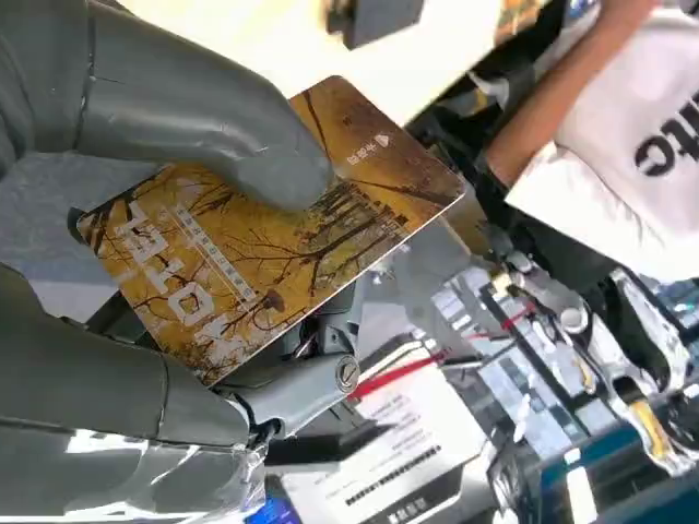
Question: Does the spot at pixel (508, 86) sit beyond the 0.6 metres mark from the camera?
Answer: Yes

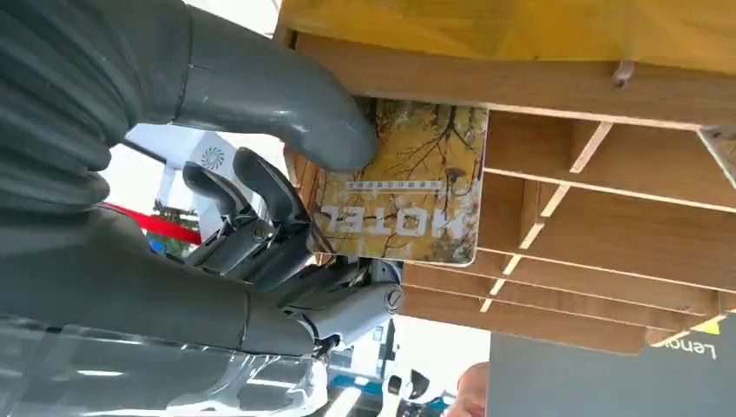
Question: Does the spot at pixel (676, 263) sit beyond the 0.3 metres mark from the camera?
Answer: No

